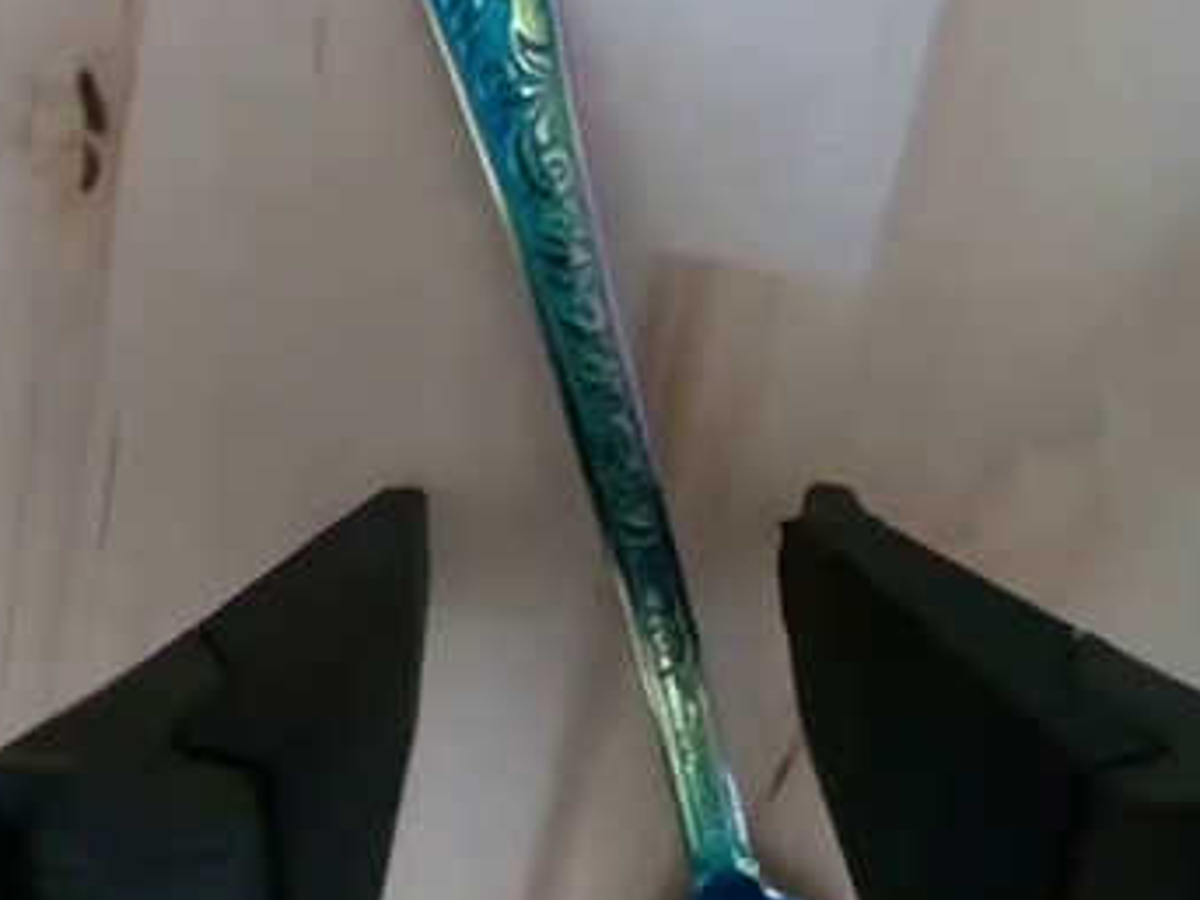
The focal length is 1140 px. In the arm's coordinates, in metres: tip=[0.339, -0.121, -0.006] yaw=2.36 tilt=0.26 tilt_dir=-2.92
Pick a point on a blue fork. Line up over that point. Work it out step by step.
Blue fork: at (533, 166)
Spot straight below the gripper: (594, 533)
Error right in the image ≈ -0.007 m
Error up in the image ≈ 0.035 m
Image right, in the arm's axes = (cos(yaw), sin(yaw)) = (cos(2.36), sin(2.36)) = (-0.710, 0.704)
Image up, in the arm's axes = (-sin(yaw), cos(yaw)) = (-0.704, -0.710)
Move = error right * image right + error up * image up = -0.007 * (-0.710, 0.704) + 0.035 * (-0.704, -0.710) = (-0.020, -0.030) m
Goal = tip + move = (0.339, -0.121) + (-0.020, -0.030) = (0.319, -0.151) m
Length of the move = sqrt((-0.020)^2 + (-0.030)^2) = 0.036 m
Lined up to begin with (within 0.02 m)? 0.036 >= 0.02, so no
